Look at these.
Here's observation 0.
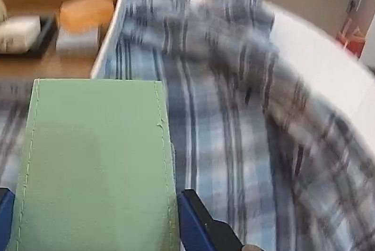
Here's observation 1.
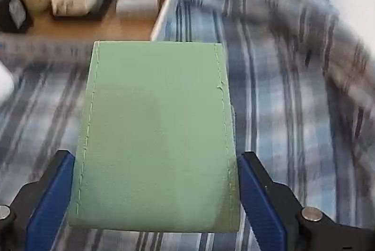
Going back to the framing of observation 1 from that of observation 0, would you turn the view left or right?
Left.
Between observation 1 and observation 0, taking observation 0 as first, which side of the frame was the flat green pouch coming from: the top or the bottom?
The bottom.
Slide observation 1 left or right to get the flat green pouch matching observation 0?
Left.
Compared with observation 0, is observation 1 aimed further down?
Yes.
